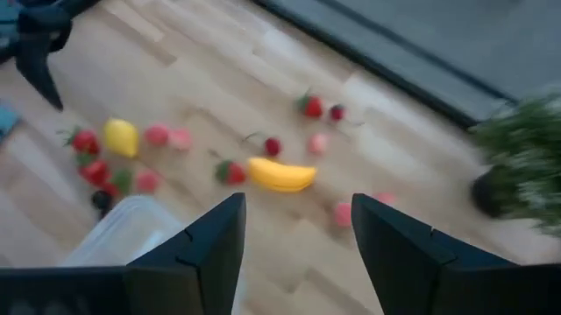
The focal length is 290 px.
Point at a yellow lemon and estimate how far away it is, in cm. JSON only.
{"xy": [119, 130], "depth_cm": 38.3}
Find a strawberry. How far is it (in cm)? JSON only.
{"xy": [230, 174], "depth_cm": 37.3}
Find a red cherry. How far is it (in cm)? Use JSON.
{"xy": [273, 147], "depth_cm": 40.3}
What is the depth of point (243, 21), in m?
0.523
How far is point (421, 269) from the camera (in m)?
0.067
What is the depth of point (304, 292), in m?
0.349
